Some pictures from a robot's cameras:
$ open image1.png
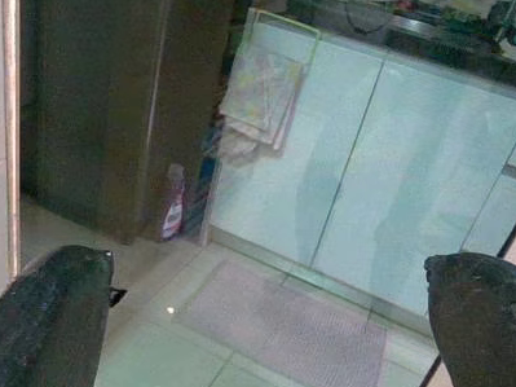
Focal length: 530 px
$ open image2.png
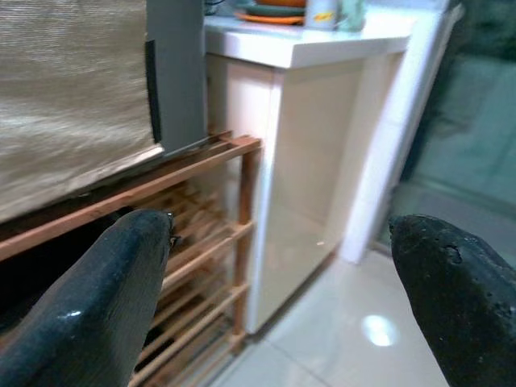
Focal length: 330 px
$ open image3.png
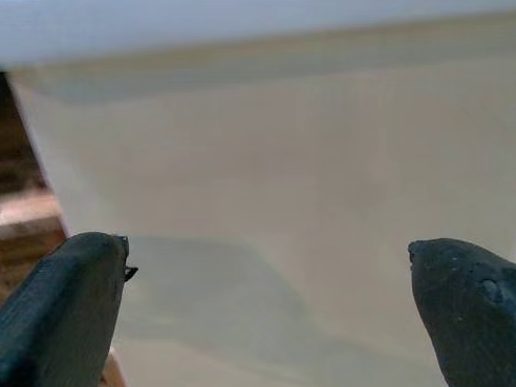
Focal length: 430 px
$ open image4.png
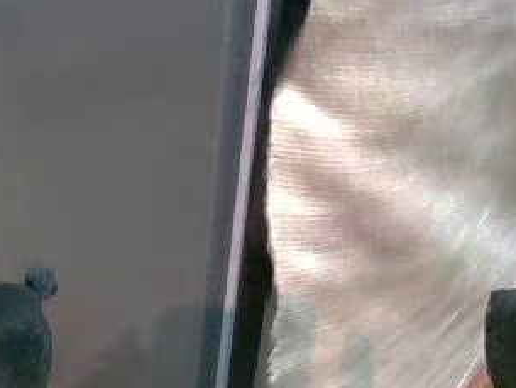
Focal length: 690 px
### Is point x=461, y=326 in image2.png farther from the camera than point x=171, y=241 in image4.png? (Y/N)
N

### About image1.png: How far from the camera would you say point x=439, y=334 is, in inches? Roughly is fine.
roughly 4 in

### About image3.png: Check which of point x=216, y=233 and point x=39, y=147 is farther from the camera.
point x=216, y=233

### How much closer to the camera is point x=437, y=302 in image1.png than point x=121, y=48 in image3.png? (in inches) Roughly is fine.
6 in

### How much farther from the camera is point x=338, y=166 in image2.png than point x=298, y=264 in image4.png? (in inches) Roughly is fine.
26 in

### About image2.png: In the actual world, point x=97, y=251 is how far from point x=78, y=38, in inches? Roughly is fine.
roughly 12 in

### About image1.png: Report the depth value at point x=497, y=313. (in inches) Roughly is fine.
roughly 3 in

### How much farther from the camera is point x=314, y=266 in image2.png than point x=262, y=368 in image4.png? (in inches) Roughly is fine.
32 in

